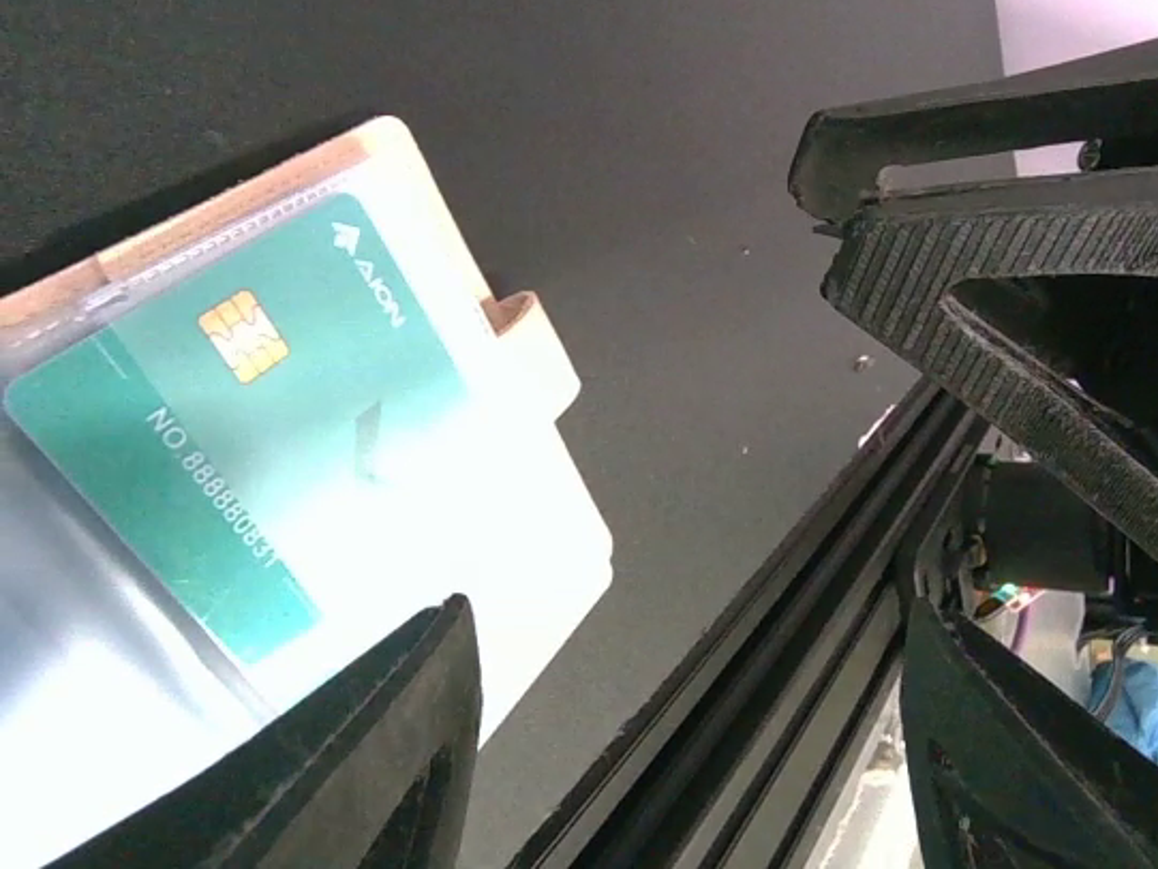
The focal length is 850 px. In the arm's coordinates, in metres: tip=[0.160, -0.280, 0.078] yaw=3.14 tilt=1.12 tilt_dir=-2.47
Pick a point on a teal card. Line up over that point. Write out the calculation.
Teal card: pixel (249, 399)
Spot straight below the gripper: (335, 604)
Error right in the image ≈ -0.018 m
Error up in the image ≈ 0.031 m
Image right, in the arm's axes = (cos(yaw), sin(yaw)) = (cos(3.14), sin(3.14)) = (-1.000, 0.002)
Image up, in the arm's axes = (-sin(yaw), cos(yaw)) = (-0.002, -1.000)
Move = error right × image right + error up × image up = -0.018 × (-1.000, 0.002) + 0.031 × (-0.002, -1.000) = (0.018, -0.031) m
Target = tip + move = (0.160, -0.280) + (0.018, -0.031) = (0.178, -0.311) m
Length of the move = √(0.018² + (-0.031)²) = 0.036 m
Lined up to begin with (within 0.02 m)? 0.036 ≥ 0.02, so no
